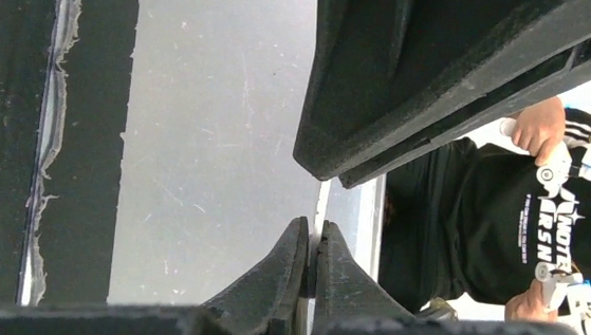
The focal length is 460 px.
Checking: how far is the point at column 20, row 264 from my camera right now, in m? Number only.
0.280
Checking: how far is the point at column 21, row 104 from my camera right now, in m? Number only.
0.278
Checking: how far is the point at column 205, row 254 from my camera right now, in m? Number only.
0.398
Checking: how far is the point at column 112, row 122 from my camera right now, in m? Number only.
0.321
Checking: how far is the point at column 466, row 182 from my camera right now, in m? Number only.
0.995
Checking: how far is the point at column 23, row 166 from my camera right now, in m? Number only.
0.280
